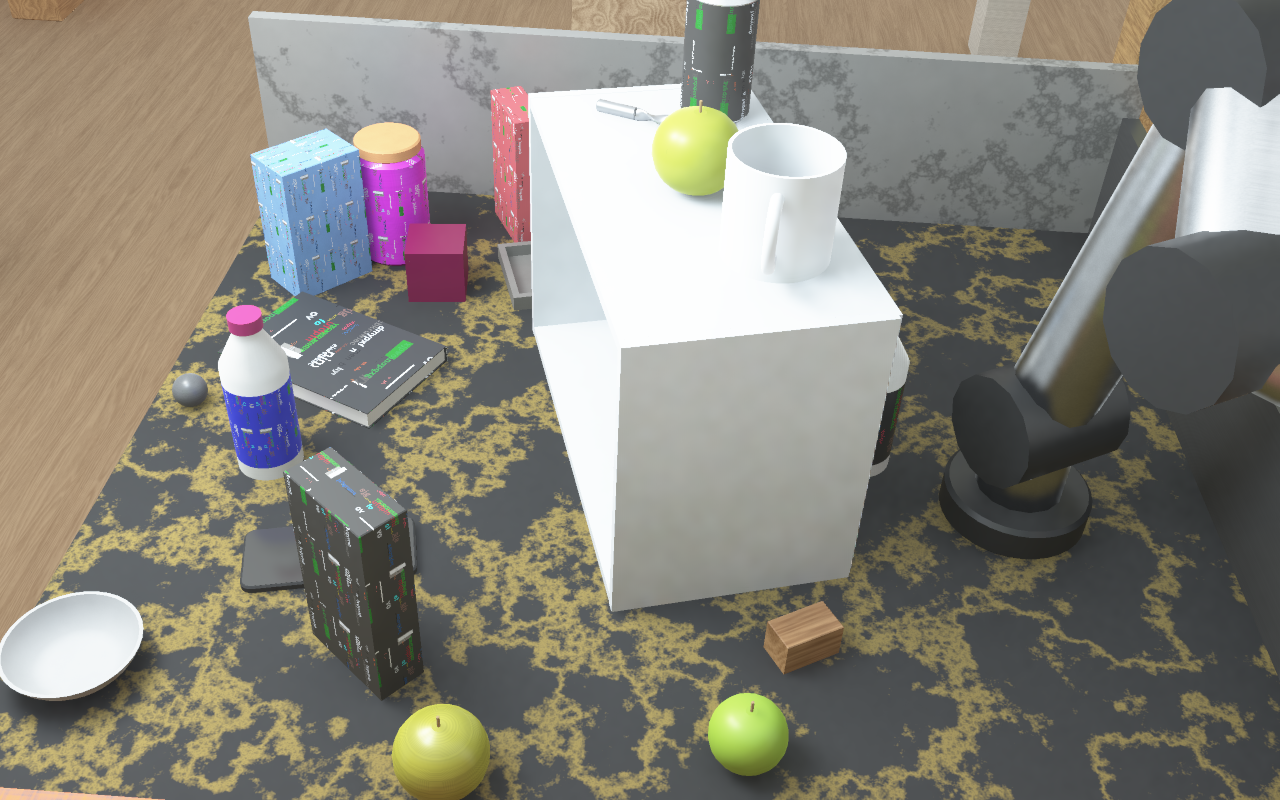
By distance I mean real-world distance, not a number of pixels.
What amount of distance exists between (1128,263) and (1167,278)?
0.03 m

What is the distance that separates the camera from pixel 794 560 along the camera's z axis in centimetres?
109.8

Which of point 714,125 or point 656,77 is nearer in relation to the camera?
point 714,125

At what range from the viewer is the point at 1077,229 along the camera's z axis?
162.7 centimetres

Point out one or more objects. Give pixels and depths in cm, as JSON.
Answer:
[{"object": "ball", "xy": [190, 390], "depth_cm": 125.5}]

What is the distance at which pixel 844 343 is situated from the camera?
0.96 meters

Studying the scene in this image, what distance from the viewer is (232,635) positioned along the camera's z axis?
1050mm

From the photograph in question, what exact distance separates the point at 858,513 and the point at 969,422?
0.473 ft

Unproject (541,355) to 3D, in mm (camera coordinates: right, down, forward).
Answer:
(-106, -48, 1357)

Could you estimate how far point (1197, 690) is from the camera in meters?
1.04

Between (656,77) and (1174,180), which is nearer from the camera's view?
(1174,180)

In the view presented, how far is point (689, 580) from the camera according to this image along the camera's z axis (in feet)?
3.56

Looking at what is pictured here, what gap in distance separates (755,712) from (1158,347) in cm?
39.0

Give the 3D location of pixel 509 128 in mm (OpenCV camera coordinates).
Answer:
(-150, -312, 1454)

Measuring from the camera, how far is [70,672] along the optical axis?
100.9cm

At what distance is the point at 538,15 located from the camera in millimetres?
4080

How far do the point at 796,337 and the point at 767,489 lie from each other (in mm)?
153
